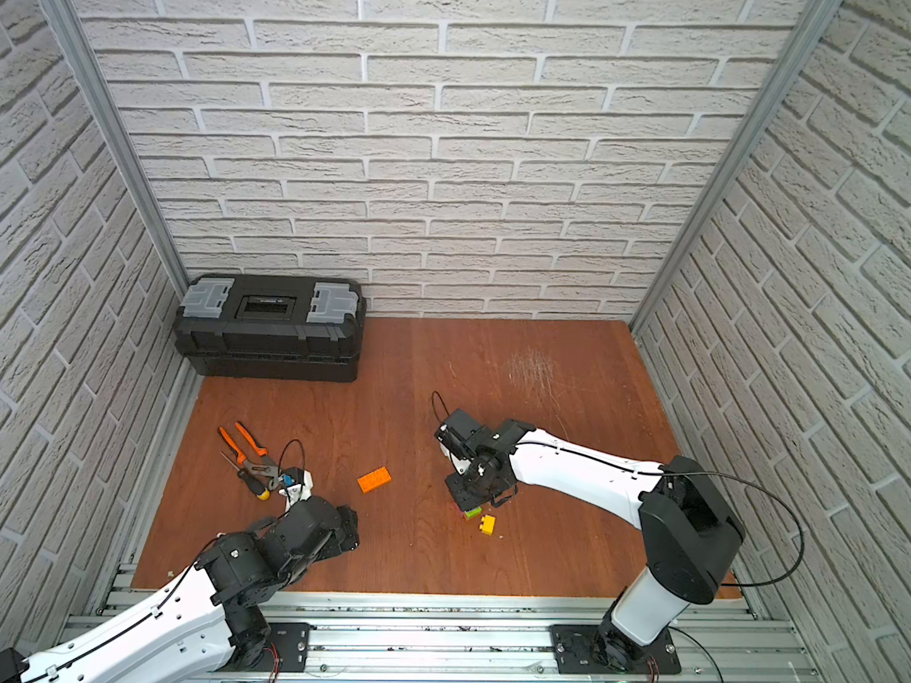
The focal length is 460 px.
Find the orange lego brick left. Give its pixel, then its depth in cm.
(380, 476), 94.7 cm
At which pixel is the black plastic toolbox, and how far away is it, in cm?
(273, 326), 98.4 cm
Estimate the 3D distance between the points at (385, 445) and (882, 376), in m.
0.802
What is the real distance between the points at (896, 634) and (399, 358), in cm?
94.5
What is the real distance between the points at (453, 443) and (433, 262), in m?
0.555
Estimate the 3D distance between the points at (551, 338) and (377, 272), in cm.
49.0
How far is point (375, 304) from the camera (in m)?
1.225
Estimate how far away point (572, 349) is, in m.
1.185
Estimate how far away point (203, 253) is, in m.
1.101
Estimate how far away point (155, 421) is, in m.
1.063
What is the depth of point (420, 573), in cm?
83.9
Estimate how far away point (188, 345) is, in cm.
100.8
